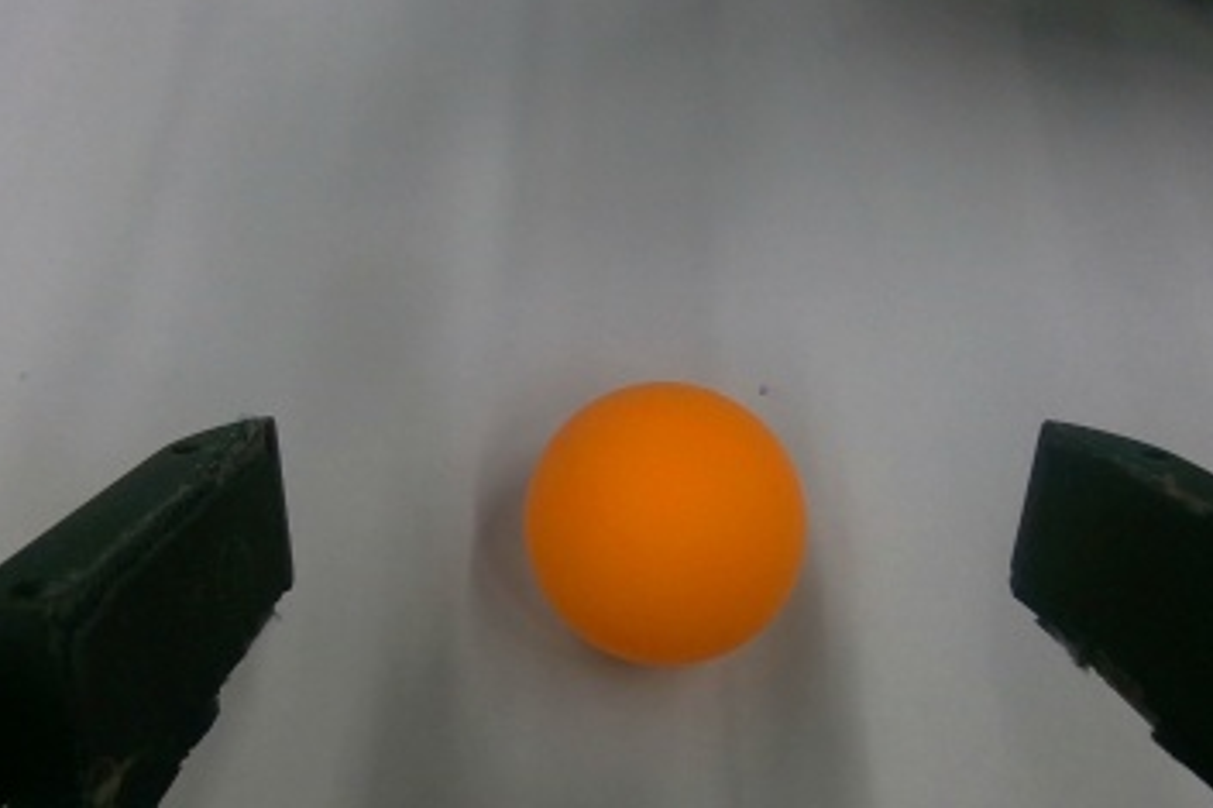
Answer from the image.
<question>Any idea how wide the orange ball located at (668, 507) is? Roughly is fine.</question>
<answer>~4 cm.</answer>
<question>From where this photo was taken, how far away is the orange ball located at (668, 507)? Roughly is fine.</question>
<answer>~10 cm.</answer>
